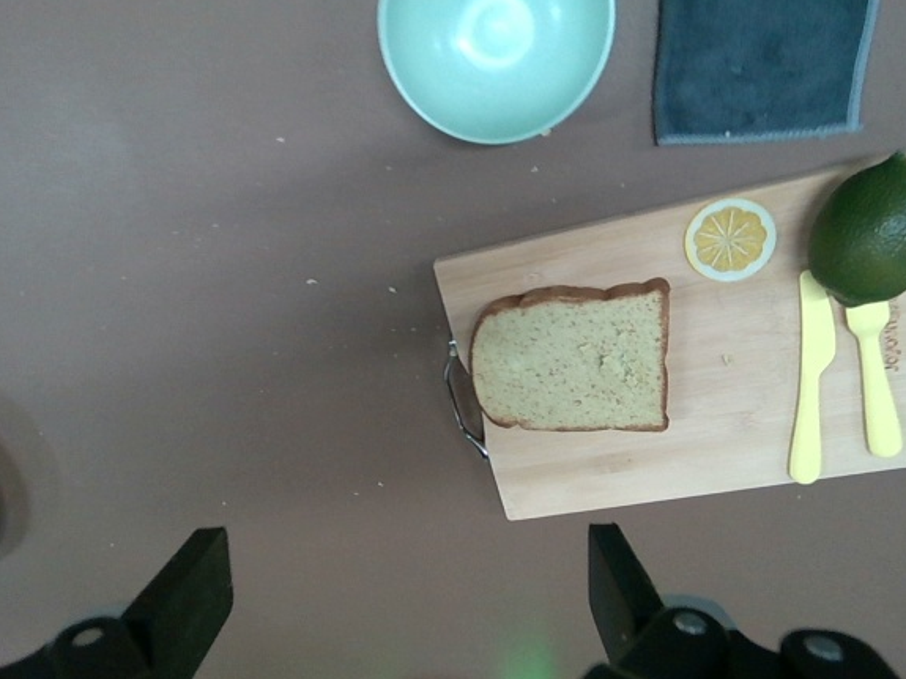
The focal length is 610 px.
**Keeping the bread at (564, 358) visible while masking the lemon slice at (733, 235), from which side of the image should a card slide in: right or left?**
right

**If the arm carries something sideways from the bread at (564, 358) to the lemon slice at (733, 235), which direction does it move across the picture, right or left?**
right

